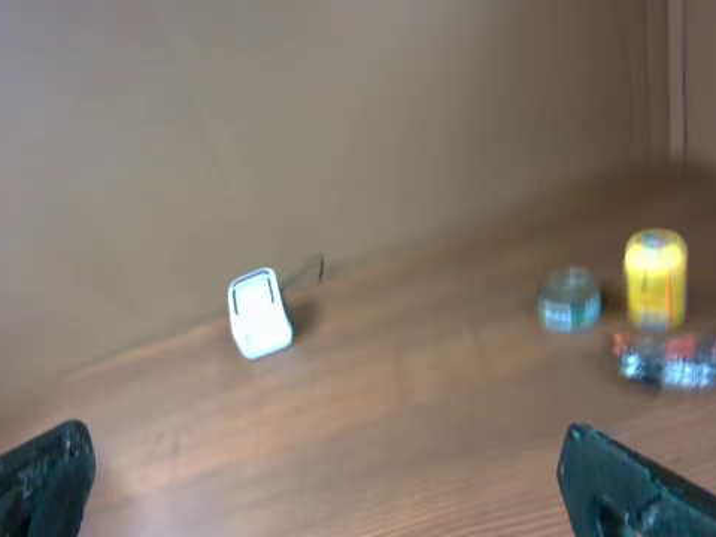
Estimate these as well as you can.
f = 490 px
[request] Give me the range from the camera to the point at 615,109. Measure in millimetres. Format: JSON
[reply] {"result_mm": 887}
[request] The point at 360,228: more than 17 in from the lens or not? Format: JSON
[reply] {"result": true}
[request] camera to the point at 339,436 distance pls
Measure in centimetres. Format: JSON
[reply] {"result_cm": 59.4}
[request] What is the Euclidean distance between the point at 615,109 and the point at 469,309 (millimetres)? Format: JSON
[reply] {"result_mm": 483}
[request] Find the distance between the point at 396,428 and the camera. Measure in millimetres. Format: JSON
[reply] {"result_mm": 576}
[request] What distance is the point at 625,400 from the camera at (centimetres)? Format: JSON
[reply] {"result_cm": 51.3}
